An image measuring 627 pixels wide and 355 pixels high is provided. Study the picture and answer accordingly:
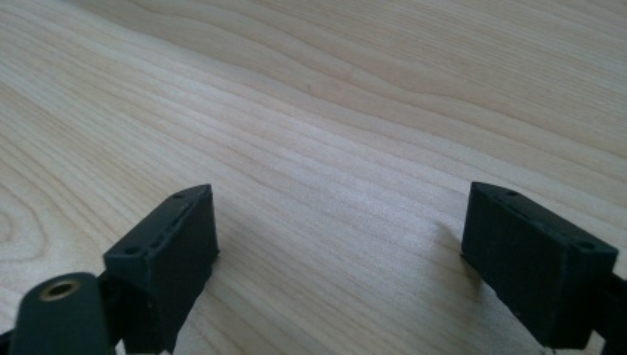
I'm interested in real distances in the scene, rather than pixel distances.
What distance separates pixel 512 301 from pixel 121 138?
5.31 inches

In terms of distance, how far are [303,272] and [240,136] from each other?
5.7 centimetres

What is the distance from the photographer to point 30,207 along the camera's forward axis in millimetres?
108

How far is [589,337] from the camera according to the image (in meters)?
0.060

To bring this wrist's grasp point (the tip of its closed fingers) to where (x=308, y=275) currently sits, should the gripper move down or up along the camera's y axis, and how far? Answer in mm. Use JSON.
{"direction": "down", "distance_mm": 24}

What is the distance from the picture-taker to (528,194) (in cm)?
11.1

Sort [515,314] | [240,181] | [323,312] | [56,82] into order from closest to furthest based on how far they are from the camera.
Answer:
[515,314], [323,312], [240,181], [56,82]

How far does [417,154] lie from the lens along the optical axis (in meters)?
0.119

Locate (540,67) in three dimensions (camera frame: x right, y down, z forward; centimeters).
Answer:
(10.1, -4.9, 14.2)

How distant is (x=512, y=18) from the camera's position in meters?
0.159

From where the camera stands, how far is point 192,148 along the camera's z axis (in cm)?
12.0

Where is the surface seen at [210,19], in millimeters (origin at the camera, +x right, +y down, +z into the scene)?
(-50, -77, 157)

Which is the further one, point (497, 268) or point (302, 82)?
point (302, 82)

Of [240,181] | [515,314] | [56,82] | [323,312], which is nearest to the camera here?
[515,314]

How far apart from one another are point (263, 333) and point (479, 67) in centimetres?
13.8

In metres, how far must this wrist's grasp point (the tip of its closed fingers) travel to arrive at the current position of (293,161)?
0.021

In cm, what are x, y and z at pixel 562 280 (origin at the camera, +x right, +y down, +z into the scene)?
(4.5, 1.9, 5.7)

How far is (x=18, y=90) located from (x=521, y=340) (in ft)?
0.671

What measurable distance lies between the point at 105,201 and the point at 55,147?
0.035 meters

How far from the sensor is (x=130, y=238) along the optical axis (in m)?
0.061

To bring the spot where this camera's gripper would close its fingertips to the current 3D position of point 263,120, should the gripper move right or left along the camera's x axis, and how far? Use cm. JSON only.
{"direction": "left", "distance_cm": 2.8}

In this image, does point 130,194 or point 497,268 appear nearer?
point 497,268

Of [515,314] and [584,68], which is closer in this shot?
[515,314]

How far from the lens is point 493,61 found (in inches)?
5.65

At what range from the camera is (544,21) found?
0.157 metres

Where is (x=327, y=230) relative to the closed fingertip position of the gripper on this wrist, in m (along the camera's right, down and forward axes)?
(-0.004, 0.011, -0.007)

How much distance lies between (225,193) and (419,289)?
0.070m
